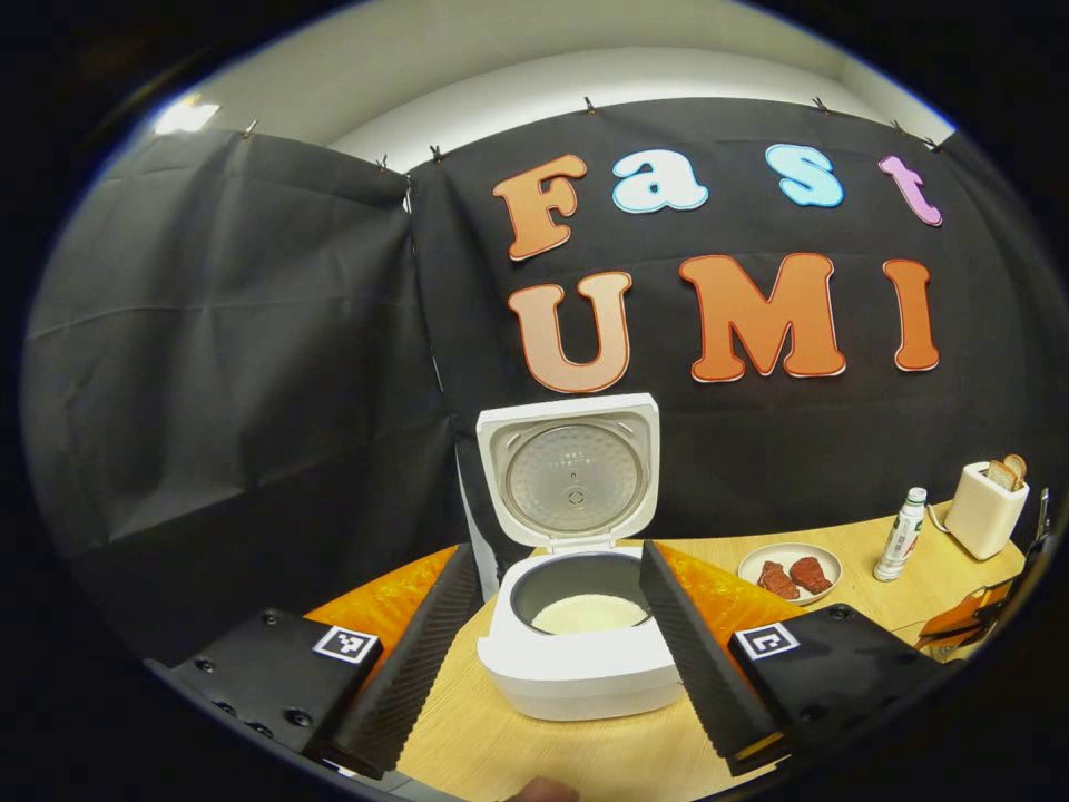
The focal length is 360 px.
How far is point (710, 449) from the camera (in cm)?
74.5
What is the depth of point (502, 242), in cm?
92.4
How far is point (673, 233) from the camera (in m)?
0.69
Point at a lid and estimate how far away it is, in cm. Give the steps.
Location: (568, 449)
Opposite edges: (488, 484), (657, 463)
Size in the image = √((657 - 488)² + (484 - 463)²) = 170 px
Physical size ≈ 23.3 cm
Distance from the camera = focal length × physical size / size in the image = 360 × 23.3 / 170 = 49.3 cm
